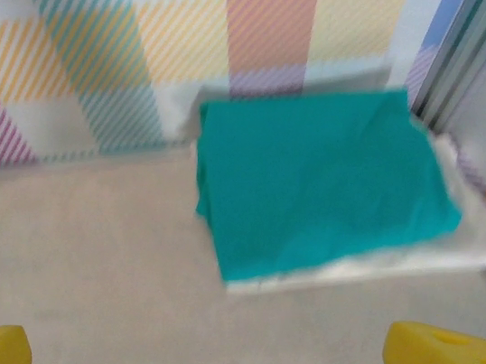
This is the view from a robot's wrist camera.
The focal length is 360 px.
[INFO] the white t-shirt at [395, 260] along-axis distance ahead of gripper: 7.9 inches
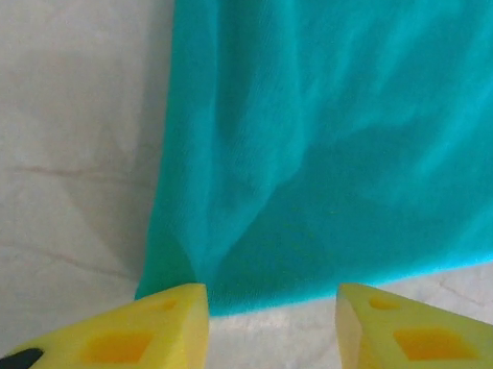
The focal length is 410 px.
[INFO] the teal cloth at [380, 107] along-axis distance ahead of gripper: 2.0 inches
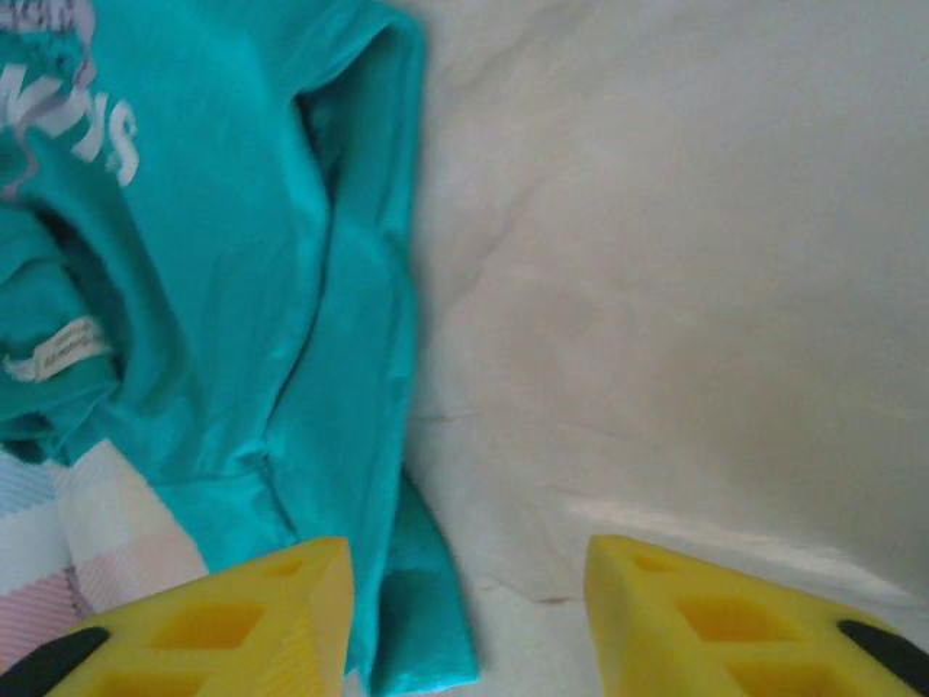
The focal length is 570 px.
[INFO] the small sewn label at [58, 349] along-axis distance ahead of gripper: 5.2 inches
